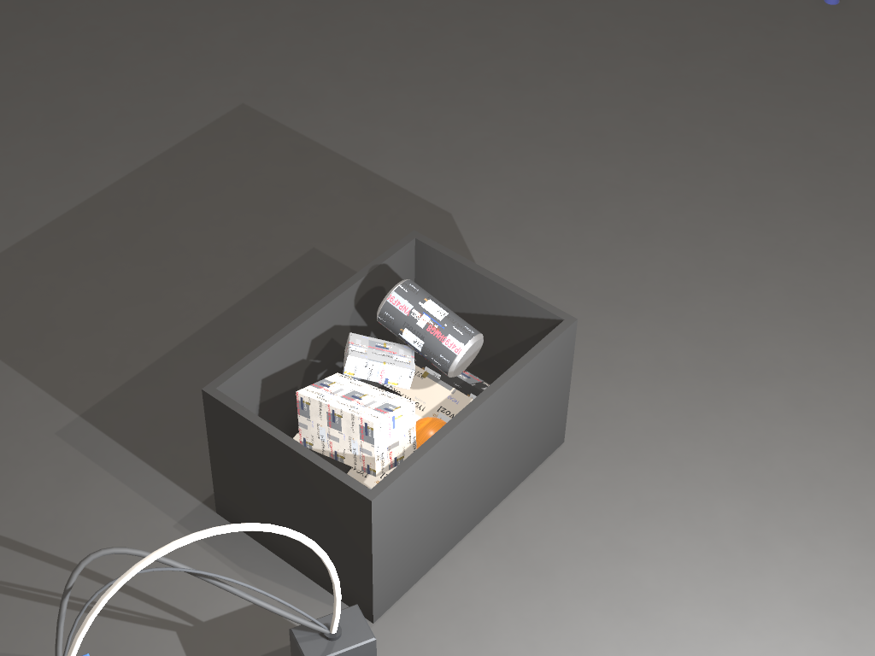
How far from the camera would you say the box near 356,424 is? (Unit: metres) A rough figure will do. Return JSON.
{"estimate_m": 1.8}
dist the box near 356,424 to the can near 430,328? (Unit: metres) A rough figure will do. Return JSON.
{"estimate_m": 0.2}
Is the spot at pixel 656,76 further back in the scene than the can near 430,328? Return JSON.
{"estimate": true}
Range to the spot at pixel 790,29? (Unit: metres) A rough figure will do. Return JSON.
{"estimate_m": 2.8}
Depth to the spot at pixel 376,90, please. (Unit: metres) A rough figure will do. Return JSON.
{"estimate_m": 2.6}
